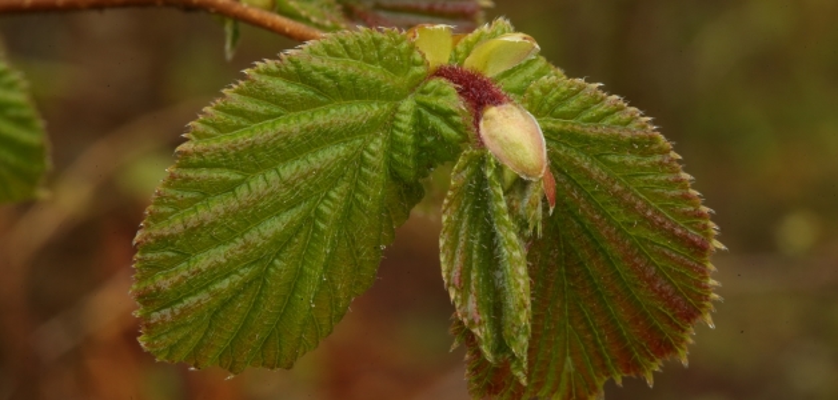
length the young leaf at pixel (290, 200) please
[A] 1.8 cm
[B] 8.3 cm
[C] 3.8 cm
[C]
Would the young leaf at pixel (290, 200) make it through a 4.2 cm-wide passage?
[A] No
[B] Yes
[B]
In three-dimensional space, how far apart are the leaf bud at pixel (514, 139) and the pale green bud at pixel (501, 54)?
1.3 cm
